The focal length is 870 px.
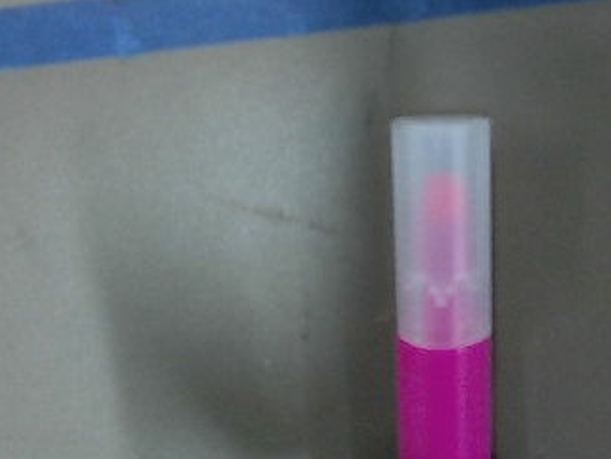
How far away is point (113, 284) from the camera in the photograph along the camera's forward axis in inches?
6.34

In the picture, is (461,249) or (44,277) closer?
(461,249)

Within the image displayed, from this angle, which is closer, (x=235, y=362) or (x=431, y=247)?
(x=431, y=247)

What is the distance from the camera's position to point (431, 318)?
0.142 metres

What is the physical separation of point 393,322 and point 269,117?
0.042 metres

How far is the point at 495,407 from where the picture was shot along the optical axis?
156 mm

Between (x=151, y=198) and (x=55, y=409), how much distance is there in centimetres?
4.5

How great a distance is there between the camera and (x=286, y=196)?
15.3cm

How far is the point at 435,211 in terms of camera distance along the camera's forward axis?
140 millimetres

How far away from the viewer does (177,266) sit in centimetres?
15.9

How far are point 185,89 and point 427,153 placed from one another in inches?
1.73

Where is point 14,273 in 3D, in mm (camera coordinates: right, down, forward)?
(-53, 8, 163)

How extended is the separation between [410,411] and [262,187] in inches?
1.82

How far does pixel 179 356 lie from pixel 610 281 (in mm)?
78

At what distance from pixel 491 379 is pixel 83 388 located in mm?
75

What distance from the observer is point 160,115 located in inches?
6.04

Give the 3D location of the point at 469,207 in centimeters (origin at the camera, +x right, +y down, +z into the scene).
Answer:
(2.7, -0.3, 13.9)

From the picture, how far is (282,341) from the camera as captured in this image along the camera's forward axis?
6.26 inches

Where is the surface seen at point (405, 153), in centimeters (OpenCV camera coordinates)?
(1.6, -1.2, 14.1)

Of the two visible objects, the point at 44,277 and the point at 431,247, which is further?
the point at 44,277

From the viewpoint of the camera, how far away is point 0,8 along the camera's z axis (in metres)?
0.154
